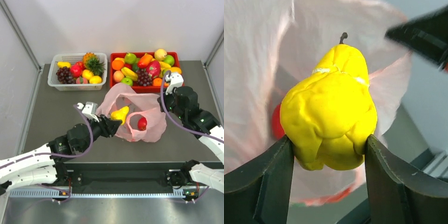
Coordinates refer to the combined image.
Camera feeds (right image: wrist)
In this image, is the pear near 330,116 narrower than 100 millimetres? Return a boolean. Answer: True
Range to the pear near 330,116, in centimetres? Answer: 12.1
